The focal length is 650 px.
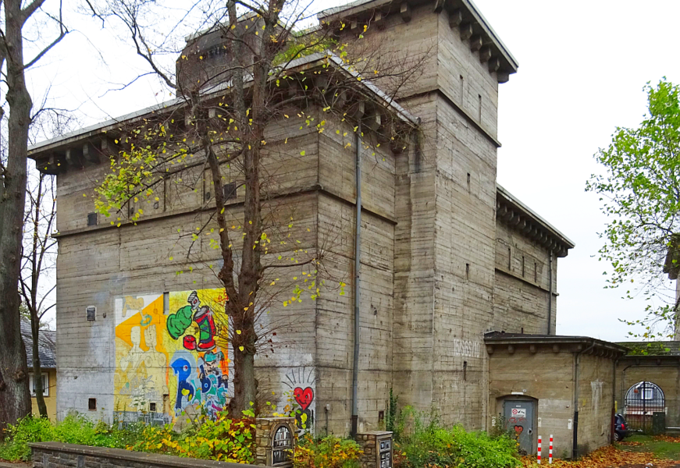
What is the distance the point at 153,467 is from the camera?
38.8ft

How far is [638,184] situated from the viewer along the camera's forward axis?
24328mm

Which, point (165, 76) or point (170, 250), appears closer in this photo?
point (165, 76)

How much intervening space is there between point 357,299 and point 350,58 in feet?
24.4

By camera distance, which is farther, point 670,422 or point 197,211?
point 670,422

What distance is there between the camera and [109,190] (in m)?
15.3

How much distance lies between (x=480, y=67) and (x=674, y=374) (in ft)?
73.8

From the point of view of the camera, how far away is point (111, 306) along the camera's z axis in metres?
22.9

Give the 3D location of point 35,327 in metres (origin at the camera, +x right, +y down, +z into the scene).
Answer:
(-13.92, 4.30, 29.70)

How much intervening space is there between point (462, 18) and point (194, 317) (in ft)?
45.7

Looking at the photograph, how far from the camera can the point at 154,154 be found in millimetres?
16672

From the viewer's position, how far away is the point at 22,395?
17391 millimetres

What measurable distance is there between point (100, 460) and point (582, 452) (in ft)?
56.7

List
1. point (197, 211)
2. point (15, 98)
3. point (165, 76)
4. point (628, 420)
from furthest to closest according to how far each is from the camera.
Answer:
1. point (628, 420)
2. point (197, 211)
3. point (15, 98)
4. point (165, 76)

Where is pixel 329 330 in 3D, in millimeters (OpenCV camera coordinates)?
(-308, 2713, 18281)

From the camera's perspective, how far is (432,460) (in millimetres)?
17109

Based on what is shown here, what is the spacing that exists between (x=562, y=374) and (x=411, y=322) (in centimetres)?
612

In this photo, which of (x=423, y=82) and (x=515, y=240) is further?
(x=515, y=240)

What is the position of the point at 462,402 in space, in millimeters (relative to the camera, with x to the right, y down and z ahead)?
(4228, 5830, 22406)

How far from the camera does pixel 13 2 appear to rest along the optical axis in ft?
57.3

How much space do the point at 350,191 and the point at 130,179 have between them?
22.4 feet

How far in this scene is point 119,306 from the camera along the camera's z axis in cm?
2264

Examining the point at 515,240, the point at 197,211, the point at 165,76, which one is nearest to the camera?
the point at 165,76
